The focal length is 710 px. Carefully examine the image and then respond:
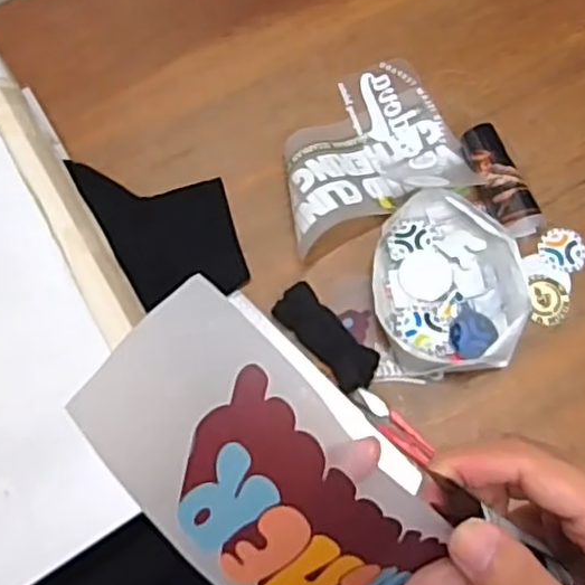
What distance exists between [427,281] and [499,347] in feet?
0.354

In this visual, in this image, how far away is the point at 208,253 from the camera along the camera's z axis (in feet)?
2.666

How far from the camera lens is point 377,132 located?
873 mm

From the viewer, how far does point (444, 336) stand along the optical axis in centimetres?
76.7

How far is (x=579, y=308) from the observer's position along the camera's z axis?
2.573ft

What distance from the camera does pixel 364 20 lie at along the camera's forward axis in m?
0.927

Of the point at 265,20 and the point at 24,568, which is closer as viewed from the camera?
the point at 24,568

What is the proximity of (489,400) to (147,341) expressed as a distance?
0.605m

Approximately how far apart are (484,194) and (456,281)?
115mm

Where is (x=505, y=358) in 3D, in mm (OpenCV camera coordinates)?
(228, 68, 753)

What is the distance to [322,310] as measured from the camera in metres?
0.783

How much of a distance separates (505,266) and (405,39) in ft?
1.139

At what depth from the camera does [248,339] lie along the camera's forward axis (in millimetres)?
220

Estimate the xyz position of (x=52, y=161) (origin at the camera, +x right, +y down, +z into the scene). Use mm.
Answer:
(-231, -130, 705)

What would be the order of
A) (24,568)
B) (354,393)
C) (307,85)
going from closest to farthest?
(24,568), (354,393), (307,85)

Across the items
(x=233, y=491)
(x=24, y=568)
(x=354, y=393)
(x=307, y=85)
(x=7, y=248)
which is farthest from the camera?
(x=307, y=85)

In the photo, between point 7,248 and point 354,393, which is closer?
point 7,248

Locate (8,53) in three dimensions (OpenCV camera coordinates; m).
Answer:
(-0.355, -0.305, 0.903)

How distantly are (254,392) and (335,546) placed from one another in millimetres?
54

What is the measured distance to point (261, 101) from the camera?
0.890m

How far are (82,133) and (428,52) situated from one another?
45.3 centimetres

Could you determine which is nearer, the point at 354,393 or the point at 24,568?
the point at 24,568

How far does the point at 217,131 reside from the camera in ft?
2.907
